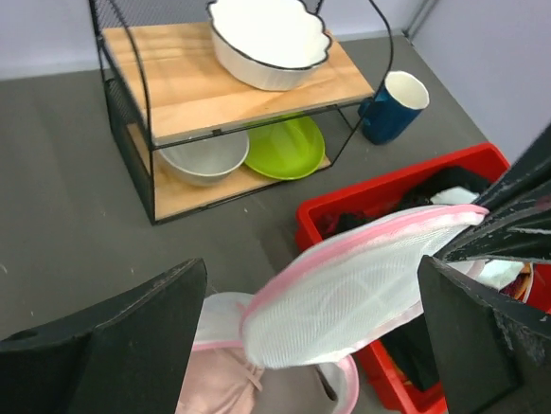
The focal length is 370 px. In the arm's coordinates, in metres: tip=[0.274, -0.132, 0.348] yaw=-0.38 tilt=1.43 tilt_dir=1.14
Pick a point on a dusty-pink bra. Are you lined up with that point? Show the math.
Dusty-pink bra: at (213, 390)
Going straight down, the gripper lands at: (287, 294)
Error right in the picture ~ -0.005 m
Error up in the picture ~ -0.012 m
Picture right, in the arm's axes = (cos(yaw), sin(yaw)) = (cos(-0.38), sin(-0.38)) = (0.929, -0.371)
Picture up, in the arm's axes = (-sin(yaw), cos(yaw)) = (0.371, 0.929)
Move = error right * picture right + error up * picture up = -0.005 * (0.929, -0.371) + (-0.012) * (0.371, 0.929) = (-0.009, -0.009) m
New position = tip + move = (0.274, -0.132) + (-0.009, -0.009) = (0.265, -0.141) m
Distance to move = sqrt((-0.009)**2 + (-0.009)**2) = 0.013 m
Lined up (within 0.02 m)? 0.013 < 0.02, so yes
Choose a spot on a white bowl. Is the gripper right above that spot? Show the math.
White bowl: at (270, 40)
Going straight down, the gripper lands at: (287, 294)
Error right in the picture ~ -0.011 m
Error up in the picture ~ 0.319 m
Picture right, in the arm's axes = (cos(yaw), sin(yaw)) = (cos(-0.38), sin(-0.38)) = (0.929, -0.371)
Picture up, in the arm's axes = (-sin(yaw), cos(yaw)) = (0.371, 0.929)
Move = error right * picture right + error up * picture up = -0.011 * (0.929, -0.371) + 0.319 * (0.371, 0.929) = (0.108, 0.300) m
New position = tip + move = (0.274, -0.132) + (0.108, 0.300) = (0.382, 0.168) m
Distance to move = sqrt(0.108**2 + 0.300**2) = 0.319 m
Lined up (within 0.02 m)? 0.319 >= 0.02, so no
